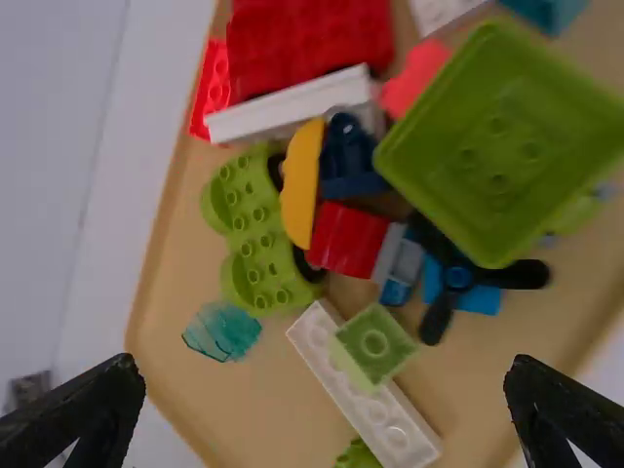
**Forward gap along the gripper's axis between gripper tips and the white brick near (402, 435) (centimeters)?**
~5.7 centimeters

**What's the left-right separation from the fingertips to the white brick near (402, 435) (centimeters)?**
right: 4.1 centimeters

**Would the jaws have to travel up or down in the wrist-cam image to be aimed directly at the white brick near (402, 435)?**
down

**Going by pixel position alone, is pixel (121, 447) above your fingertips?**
no

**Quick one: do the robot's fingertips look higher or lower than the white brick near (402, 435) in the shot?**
higher

